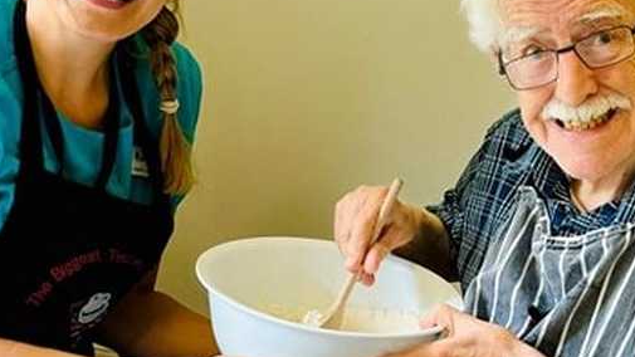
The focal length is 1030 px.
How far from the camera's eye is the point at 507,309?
1277mm

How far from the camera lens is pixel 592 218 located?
121 cm

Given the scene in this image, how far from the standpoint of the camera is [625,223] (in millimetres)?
1158

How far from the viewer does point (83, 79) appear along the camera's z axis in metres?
1.38

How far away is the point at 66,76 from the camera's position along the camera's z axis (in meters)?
1.36

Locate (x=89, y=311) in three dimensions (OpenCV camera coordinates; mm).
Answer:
(-314, 183, 1431)

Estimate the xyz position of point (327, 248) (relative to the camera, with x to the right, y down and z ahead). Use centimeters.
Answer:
(1, 10, 147)

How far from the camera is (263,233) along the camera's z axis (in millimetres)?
2121

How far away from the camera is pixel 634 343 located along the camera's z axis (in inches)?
45.0

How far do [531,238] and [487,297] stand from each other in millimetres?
96

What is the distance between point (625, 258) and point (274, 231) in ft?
3.42

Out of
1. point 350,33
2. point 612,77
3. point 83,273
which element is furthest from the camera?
point 350,33

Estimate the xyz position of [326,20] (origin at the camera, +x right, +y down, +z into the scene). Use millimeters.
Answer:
(17, -293, 1905)

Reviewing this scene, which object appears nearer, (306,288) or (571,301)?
(571,301)

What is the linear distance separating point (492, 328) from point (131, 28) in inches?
23.5

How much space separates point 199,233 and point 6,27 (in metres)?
0.91

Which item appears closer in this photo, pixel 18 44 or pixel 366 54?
pixel 18 44

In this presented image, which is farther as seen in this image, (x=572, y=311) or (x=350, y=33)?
(x=350, y=33)

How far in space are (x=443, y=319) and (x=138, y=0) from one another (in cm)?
56

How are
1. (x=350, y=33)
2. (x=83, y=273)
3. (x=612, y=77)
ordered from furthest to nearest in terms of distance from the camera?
(x=350, y=33) > (x=83, y=273) > (x=612, y=77)

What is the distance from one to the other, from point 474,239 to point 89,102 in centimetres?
56

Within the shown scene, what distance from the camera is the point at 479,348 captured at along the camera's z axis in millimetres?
1183

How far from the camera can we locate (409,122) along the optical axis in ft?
6.27
